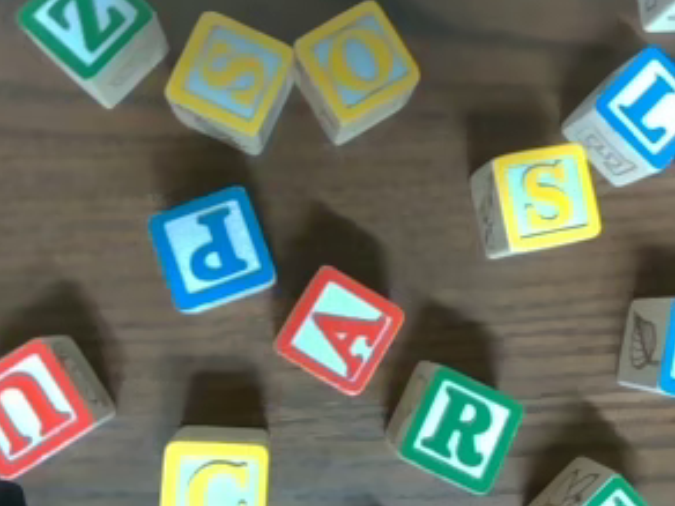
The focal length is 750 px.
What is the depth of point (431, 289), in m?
0.255
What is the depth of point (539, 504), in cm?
24.7
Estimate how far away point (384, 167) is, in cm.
25.7
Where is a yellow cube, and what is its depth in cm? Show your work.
Location: (213, 467)
Edges: (163, 485), (266, 491)
Apparent size = sqrt((266 - 163)**2 + (491 - 485)**2) = 103 px
Physical size ~ 2.9 cm
Depth = focal length * physical size / apparent size = 750 * 2.9 / 103 = 21.1 cm
